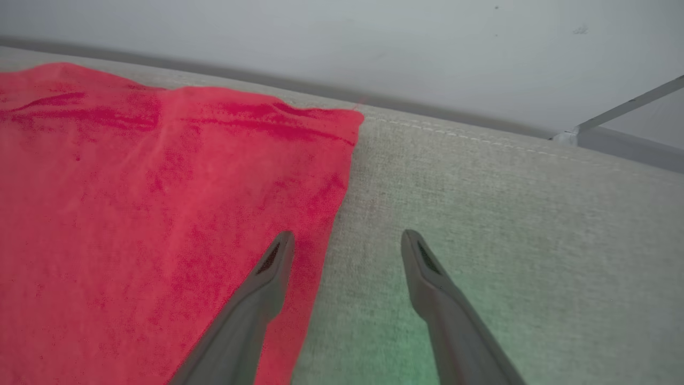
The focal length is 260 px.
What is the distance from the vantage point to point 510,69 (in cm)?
20.8

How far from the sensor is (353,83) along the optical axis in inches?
9.87

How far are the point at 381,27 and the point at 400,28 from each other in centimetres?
1.4

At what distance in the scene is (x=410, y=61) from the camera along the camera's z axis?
0.218 meters

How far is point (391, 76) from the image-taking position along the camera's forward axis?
23.7 cm

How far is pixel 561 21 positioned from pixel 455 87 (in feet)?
0.287

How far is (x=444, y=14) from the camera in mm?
172

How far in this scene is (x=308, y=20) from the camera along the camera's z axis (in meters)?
0.196

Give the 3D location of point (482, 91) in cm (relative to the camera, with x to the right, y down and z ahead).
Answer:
(12.9, -9.1, 23.4)

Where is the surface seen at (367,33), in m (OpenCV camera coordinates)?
(0.022, -0.121, 0.200)

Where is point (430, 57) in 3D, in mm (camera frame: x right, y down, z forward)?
(74, -109, 211)

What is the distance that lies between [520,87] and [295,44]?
197 millimetres

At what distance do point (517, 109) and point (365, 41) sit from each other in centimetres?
16.0

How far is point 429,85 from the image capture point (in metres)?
0.239

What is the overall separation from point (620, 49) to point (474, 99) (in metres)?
0.103

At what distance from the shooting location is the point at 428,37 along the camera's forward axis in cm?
19.3

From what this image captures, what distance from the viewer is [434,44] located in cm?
19.8
